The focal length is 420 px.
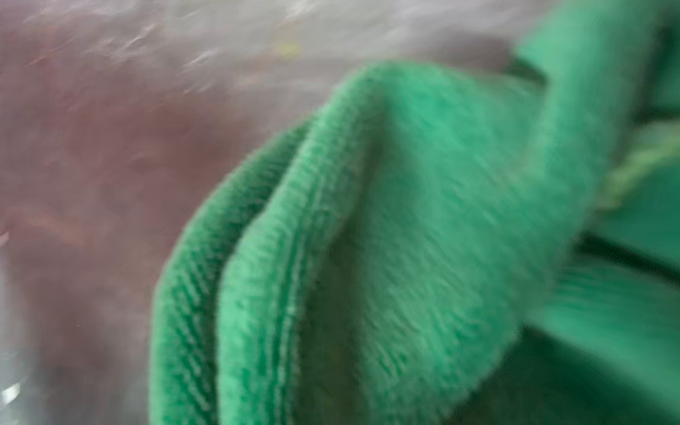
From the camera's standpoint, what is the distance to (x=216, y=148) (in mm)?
146

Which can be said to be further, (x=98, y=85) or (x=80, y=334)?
(x=98, y=85)

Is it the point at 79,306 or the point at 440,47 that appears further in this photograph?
the point at 79,306

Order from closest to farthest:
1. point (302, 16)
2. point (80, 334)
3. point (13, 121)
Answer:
1. point (302, 16)
2. point (80, 334)
3. point (13, 121)

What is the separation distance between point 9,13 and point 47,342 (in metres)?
0.250

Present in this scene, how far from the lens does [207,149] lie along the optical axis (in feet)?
0.489

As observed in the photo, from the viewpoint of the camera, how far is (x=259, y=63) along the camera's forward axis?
0.144m

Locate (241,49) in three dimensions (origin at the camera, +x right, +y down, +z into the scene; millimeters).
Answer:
(-37, -57, 149)

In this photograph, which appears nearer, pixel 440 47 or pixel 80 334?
pixel 440 47

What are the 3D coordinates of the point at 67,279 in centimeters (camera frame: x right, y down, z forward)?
(-12.5, 2.9, 17.6)

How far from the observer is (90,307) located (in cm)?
16.5

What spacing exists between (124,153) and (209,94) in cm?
5.3

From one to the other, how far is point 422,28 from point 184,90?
0.094m

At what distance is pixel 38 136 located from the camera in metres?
0.214

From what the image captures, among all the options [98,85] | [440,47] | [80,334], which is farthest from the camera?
[98,85]

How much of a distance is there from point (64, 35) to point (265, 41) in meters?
0.162

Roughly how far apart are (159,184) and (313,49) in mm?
78

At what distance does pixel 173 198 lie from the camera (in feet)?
0.500

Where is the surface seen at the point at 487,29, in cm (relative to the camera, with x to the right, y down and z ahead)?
(3.6, -4.3, 11.1)

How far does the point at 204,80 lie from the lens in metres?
0.156

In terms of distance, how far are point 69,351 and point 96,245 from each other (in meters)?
0.044

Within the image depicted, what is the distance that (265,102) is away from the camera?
140 millimetres

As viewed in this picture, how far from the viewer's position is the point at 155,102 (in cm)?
16.7
